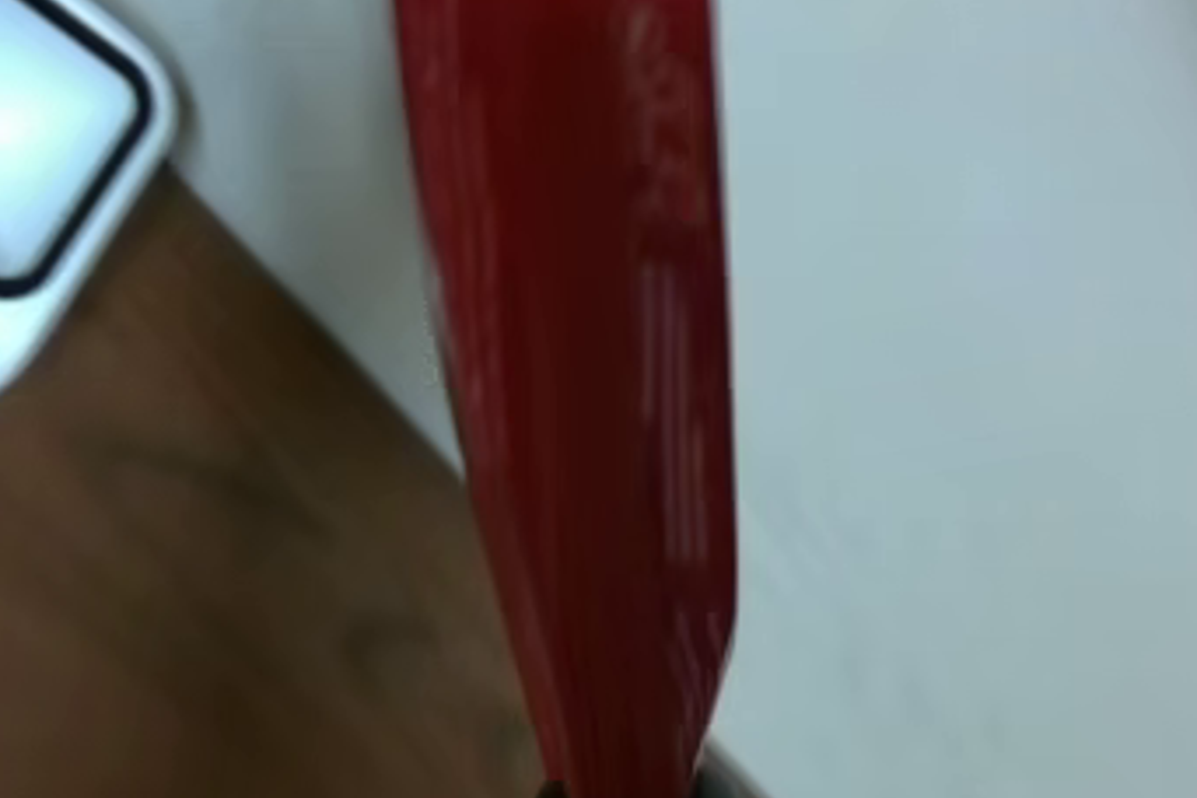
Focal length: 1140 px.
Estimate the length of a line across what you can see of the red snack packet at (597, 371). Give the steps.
True span ≈ 2.0 cm
Opposite edges: (449, 378), (725, 366)
Span in the image = √((725 − 449)² + (378 − 366)²) = 276 px
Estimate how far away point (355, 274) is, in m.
0.454
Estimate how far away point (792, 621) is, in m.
0.505
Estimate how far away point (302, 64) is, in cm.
38.1
